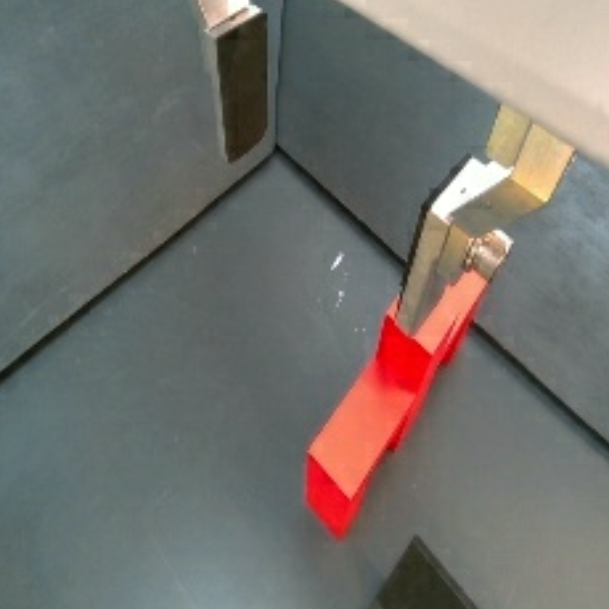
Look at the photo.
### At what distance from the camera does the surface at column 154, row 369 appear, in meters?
0.324 m

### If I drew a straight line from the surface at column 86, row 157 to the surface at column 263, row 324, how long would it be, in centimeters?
17.7 cm

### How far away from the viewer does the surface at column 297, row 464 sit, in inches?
11.5 in

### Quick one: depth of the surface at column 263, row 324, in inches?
13.6 in

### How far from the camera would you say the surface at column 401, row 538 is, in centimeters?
27.3 cm

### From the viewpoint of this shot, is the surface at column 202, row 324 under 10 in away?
no

